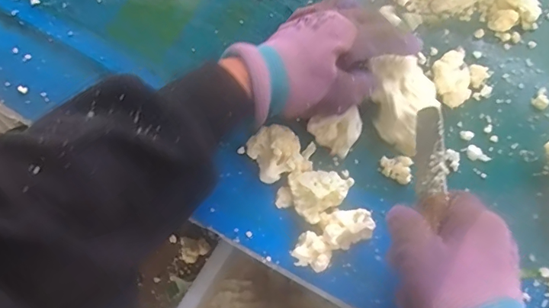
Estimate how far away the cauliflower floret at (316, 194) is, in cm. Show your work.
Edges: (287, 182), (354, 182)
True size ≈ 5.3 cm
Apparent size = 354 − 287 = 67 px
Focal length ≈ 470 px
Depth = focal length × true size / apparent size = 470 × 5.3 / 67 = 37.2 cm
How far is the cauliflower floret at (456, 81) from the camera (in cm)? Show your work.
Edges: (445, 105), (486, 67)
True size ≈ 4.7 cm
Apparent size = √((486 − 445)² + (105 − 67)²) = 56 px
Depth = focal length × true size / apparent size = 470 × 4.7 / 56 = 39.4 cm
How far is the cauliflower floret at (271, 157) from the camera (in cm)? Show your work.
Edges: (263, 126), (287, 172)
True size ≈ 4.2 cm
Apparent size = √((287 − 263)² + (172 − 126)²) = 52 px
Depth = focal length × true size / apparent size = 470 × 4.2 / 52 = 38.0 cm
